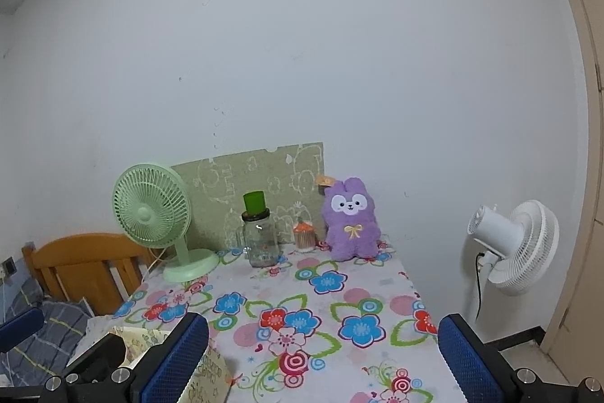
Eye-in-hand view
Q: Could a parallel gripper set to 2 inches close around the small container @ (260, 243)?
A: no
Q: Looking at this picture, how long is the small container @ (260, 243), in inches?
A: 7.6 inches or so.
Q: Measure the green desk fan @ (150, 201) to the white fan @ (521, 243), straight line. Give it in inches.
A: ~37.4 inches
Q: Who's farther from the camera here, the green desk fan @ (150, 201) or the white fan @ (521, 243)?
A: The white fan is the farther one.
